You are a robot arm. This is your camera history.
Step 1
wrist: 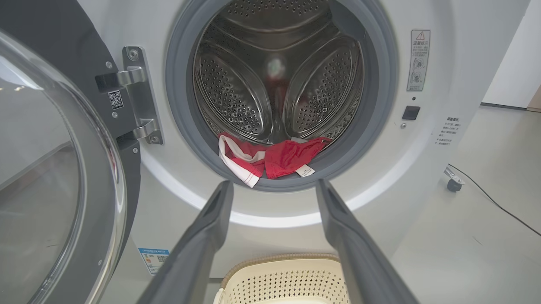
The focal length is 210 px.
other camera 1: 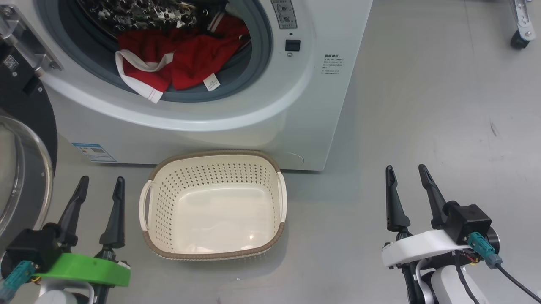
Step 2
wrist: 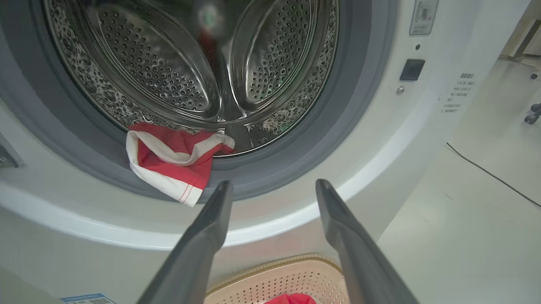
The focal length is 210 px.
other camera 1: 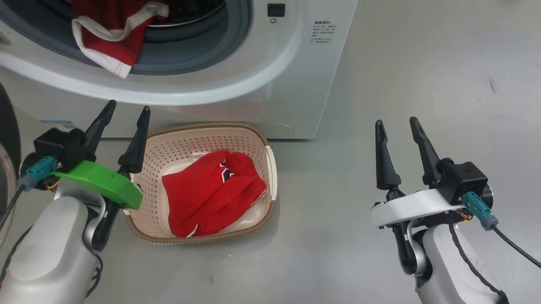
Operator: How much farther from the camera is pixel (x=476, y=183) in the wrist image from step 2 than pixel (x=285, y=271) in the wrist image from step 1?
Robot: 32.8 centimetres.
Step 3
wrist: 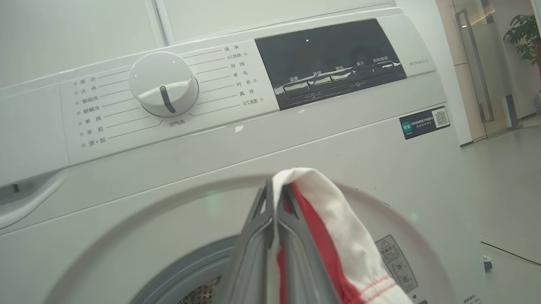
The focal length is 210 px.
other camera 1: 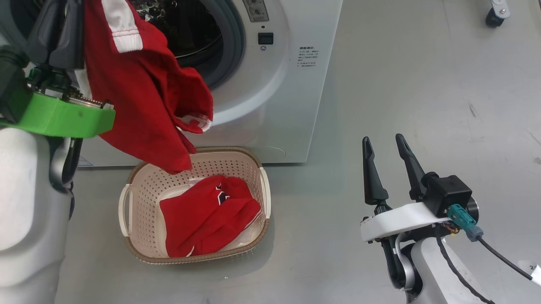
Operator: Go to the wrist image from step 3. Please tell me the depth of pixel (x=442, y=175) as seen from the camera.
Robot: 21.3 centimetres.
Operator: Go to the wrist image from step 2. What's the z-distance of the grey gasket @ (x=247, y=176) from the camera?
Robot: 26.0 centimetres.
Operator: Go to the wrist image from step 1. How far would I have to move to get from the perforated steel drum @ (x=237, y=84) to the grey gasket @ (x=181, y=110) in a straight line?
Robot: 29.8 centimetres.
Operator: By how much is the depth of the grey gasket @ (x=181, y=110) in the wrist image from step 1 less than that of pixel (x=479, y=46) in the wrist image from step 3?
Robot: 157.5 centimetres.
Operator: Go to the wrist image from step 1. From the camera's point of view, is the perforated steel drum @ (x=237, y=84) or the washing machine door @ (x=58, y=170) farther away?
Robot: The perforated steel drum.
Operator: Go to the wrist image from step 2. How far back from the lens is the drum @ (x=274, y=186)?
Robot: 25.4 centimetres.
